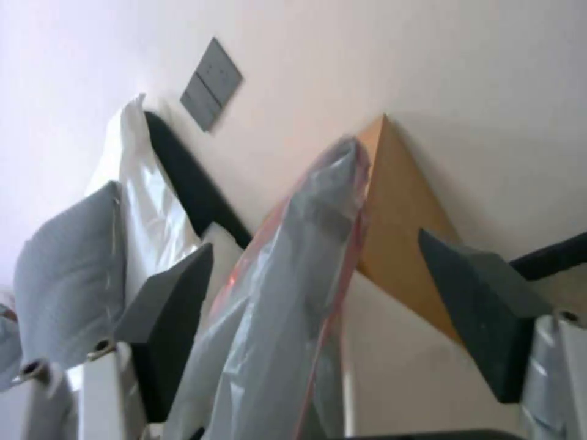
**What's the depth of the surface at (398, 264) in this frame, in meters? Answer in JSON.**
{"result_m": 0.437}

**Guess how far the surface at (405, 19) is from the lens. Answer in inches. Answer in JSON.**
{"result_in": 20.3}

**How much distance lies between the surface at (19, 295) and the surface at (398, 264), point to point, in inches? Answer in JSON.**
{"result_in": 33.3}

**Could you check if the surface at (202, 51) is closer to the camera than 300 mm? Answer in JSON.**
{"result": false}

